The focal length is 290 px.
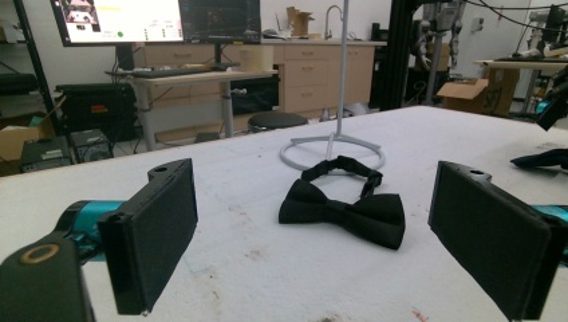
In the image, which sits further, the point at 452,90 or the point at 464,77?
the point at 464,77

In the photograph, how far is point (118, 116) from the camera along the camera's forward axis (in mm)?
2411

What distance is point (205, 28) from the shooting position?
5.850ft

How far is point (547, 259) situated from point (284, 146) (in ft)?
1.19

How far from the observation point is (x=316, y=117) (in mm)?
3301

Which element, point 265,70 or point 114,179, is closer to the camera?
point 114,179

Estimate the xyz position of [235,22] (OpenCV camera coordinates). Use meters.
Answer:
(-0.317, -0.893, 1.867)

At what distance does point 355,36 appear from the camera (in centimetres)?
341.9

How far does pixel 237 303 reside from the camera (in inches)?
6.50

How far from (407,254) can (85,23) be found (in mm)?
1647

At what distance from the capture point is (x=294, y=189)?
258 mm

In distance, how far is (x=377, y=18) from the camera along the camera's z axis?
349.3 cm

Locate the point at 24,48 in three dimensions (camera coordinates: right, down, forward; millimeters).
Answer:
(-2064, -889, 2298)

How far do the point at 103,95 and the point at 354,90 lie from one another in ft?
8.13

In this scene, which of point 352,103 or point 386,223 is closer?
point 386,223

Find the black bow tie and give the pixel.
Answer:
[344, 207]

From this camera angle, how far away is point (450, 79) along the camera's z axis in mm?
3405

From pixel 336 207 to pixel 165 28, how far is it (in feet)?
5.60
